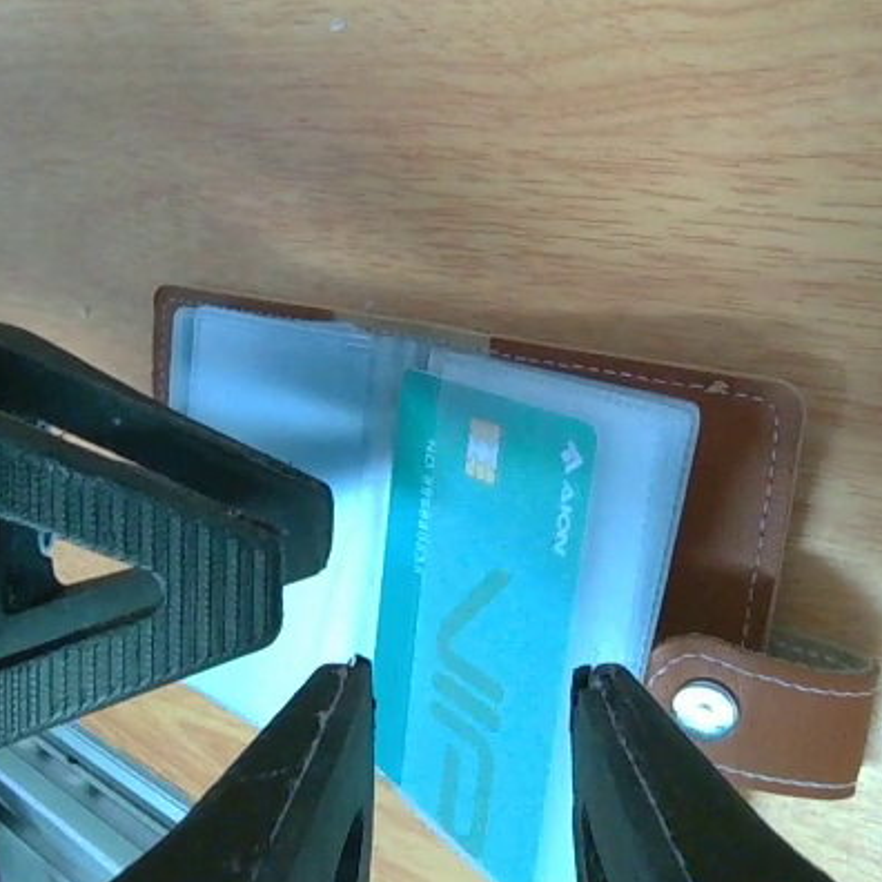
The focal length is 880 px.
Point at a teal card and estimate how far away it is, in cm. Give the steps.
Position in the image: (495, 473)
Opposite edges: (455, 838), (500, 397)
Span in pixels = sqrt((500 - 455)^2 + (838 - 397)^2) = 443 px
Actual span ≈ 8.3 cm
Depth = focal length * actual span / span in pixels = 880 * 8.3 / 443 = 16.5 cm
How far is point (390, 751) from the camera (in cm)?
17.6
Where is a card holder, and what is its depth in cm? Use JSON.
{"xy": [776, 702], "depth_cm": 12.7}
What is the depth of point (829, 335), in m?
0.138
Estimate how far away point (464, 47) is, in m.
0.171
